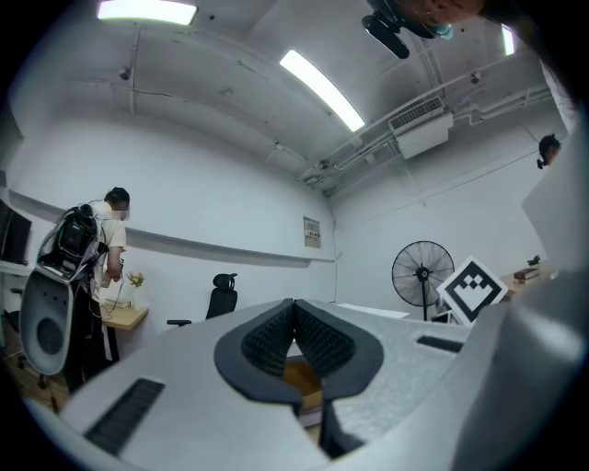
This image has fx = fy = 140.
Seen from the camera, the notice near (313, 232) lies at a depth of two hundred fifty-eight centimetres.
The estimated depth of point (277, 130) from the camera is one hundred eighty-eight centimetres.
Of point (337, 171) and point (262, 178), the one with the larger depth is point (337, 171).
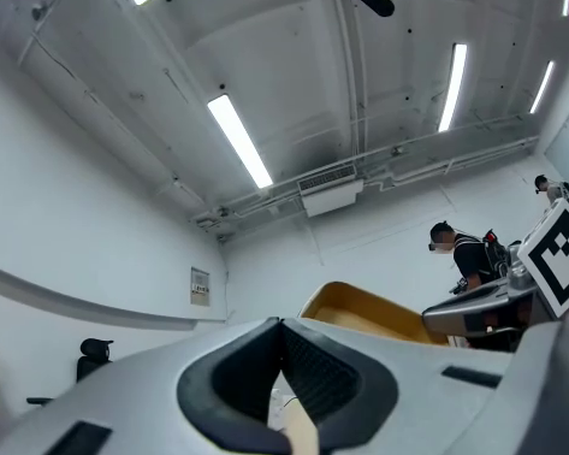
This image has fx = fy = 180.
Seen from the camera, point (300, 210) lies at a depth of three hundred thirty-six centimetres.
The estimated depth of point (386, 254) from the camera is two hundred sixty-one centimetres.
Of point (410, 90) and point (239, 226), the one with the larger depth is point (239, 226).
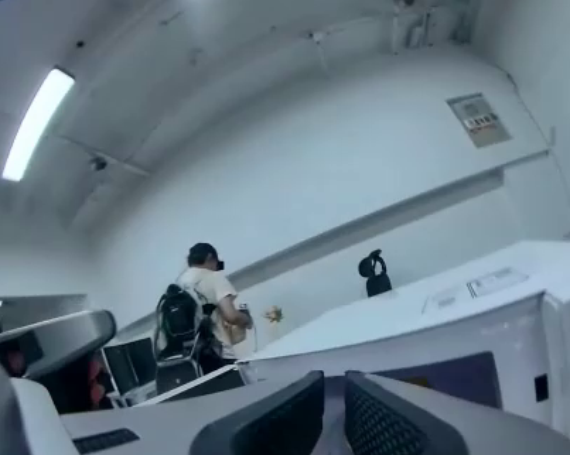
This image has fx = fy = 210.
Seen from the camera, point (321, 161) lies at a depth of one hundred seventy-seven centimetres.
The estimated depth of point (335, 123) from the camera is one hundred seventy-nine centimetres.
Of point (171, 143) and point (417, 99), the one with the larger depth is point (171, 143).
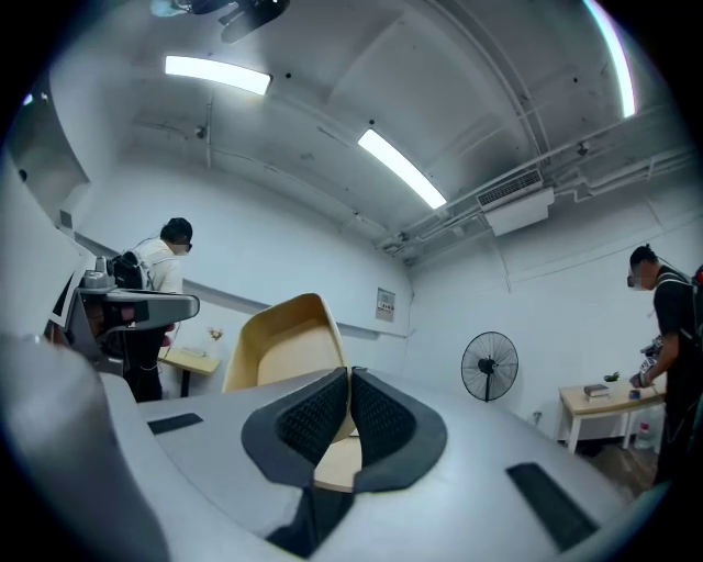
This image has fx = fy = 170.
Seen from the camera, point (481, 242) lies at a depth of two hundred thirty-three centimetres.
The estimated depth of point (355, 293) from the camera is two hundred fifty-seven centimetres.
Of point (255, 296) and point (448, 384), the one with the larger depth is point (448, 384).
